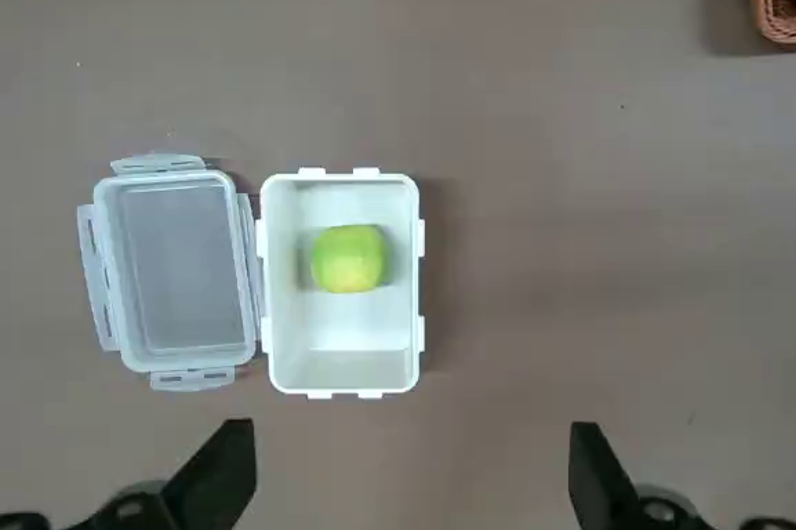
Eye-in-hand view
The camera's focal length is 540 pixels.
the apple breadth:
3.0 in
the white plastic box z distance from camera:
22.7 in
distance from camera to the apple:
20.5 in
